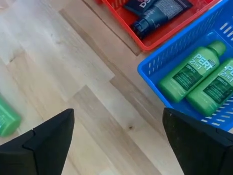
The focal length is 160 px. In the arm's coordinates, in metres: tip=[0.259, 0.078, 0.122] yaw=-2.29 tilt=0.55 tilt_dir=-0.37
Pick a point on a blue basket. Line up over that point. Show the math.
Blue basket: at (228, 30)
Spot straight below the gripper: (133, 117)
Error right in the image ≈ 0.133 m
Error up in the image ≈ 0.119 m
Image right, in the arm's axes = (cos(yaw), sin(yaw)) = (cos(-2.29), sin(-2.29)) = (-0.659, -0.752)
Image up, in the arm's axes = (-sin(yaw), cos(yaw)) = (0.752, -0.659)
Move = error right × image right + error up × image up = 0.133 × (-0.659, -0.752) + 0.119 × (0.752, -0.659) = (0.002, -0.178) m
Goal = tip + move = (0.259, 0.078) + (0.002, -0.178) = (0.261, -0.100) m
Distance to move = √(0.002² + (-0.178)²) = 0.178 m
Lined up before the move (within 0.02 m)? 0.178 ≥ 0.02, so no
